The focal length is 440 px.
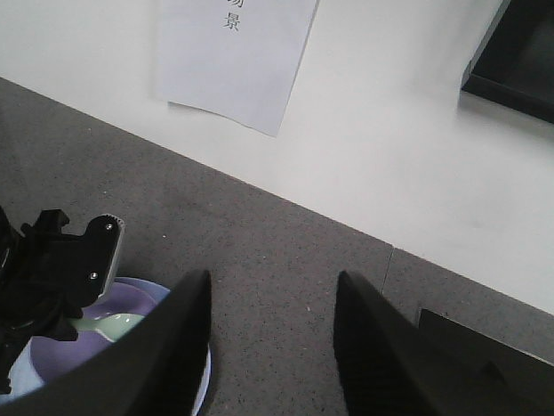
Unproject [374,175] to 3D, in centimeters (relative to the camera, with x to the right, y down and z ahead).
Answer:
(14.9, -4.9, 66.8)

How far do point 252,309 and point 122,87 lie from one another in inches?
17.45

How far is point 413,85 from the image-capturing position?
22.27 inches

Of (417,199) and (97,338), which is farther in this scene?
(417,199)

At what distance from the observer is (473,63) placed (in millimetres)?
484

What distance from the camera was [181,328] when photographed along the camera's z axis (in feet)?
0.284

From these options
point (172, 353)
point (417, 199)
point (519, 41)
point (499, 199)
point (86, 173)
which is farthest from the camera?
point (86, 173)

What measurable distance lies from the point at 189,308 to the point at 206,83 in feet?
2.028

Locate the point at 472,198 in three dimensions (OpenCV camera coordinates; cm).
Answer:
(27.7, -1.4, 62.8)

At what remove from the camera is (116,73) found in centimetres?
73.8

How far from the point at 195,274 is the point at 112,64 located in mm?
717

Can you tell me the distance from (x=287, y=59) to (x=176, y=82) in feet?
0.609

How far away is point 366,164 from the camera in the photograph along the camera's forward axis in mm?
660

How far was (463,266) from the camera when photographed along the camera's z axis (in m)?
0.703

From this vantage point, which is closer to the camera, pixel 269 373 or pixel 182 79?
pixel 269 373

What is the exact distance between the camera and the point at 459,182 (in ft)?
2.036

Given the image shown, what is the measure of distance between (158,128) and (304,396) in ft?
1.645

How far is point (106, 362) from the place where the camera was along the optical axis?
7.4 cm

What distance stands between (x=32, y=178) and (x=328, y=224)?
470 mm

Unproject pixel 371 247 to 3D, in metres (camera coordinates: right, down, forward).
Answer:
(0.153, 0.064, 0.718)

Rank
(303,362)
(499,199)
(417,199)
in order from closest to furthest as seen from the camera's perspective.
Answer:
(303,362) → (499,199) → (417,199)

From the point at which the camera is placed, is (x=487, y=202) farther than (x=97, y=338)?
Yes

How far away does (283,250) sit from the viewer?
0.675 m
